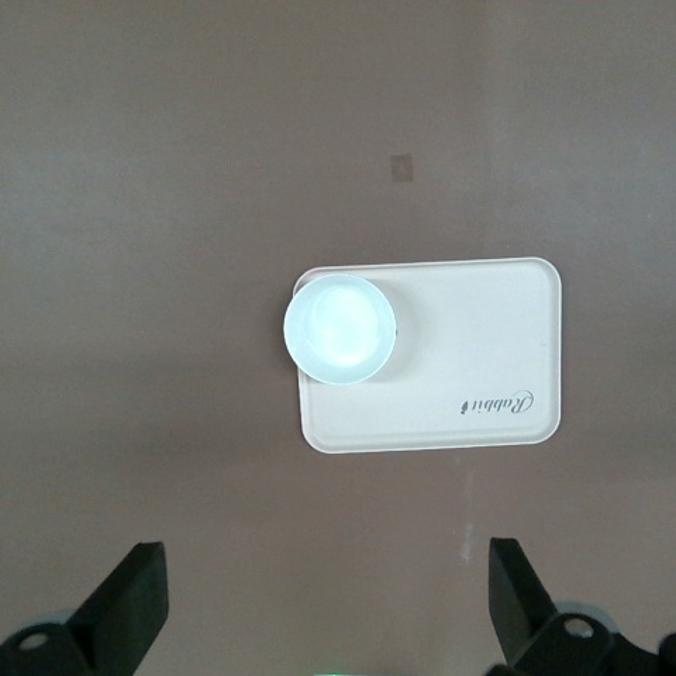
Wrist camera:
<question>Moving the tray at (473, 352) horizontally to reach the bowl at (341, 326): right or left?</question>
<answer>Left.</answer>
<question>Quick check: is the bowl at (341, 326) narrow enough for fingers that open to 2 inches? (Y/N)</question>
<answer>N.</answer>
